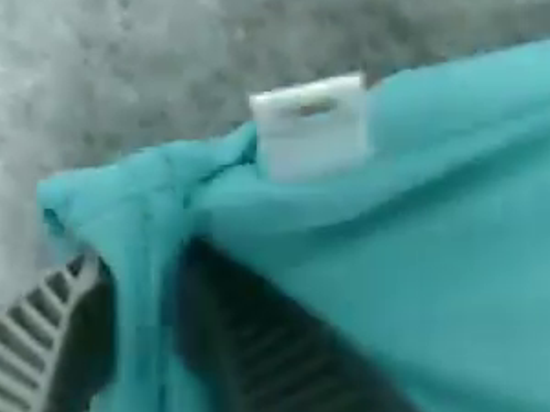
how far away is the spot at [220, 185] from the camera in this shot
A: 23 centimetres
B: 12 centimetres
B
how far is the spot at [318, 206] from the spot at [70, 90] in real life
A: 8 centimetres
B: 4 centimetres
C: 3 centimetres
D: 1 centimetre
B
How far from the camera would you say the spot at [318, 206] is?
A: 5 centimetres
B: 12 centimetres
C: 8 centimetres
D: 19 centimetres
B
The spot at [213, 114] from the spot at [85, 132], distance?
A: 2 centimetres
B: 15 centimetres
C: 4 centimetres
D: 8 centimetres
A
Please report the distance between the lens and the spot at [85, 132].
A: 7 centimetres
B: 13 centimetres
B
Find the depth of the spot at [213, 114].
A: 9 centimetres
B: 13 centimetres
B
Report the point-to-point distance between the spot at [246, 215] and the spot at [189, 119]. A rough figure will do.
2 centimetres.
